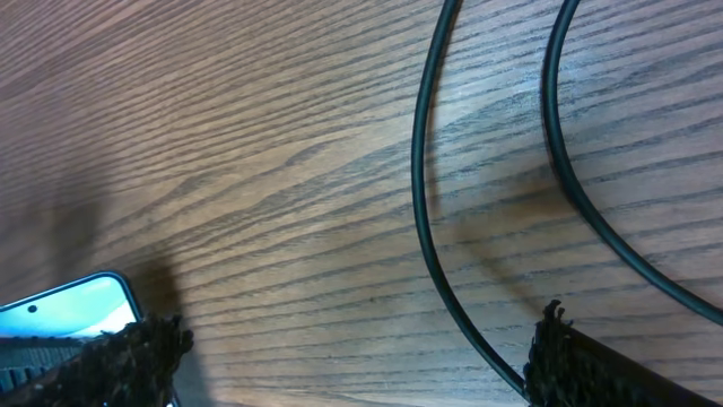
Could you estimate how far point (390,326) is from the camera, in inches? Maybe 6.5 inches.
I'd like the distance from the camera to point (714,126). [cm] The depth is 11.5 centimeters.
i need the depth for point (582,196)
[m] I'd estimate 0.127 meters.
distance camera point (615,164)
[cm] 12.5 centimeters or so.
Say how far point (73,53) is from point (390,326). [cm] I'd say 24.2 centimeters.
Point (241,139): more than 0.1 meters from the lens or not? yep
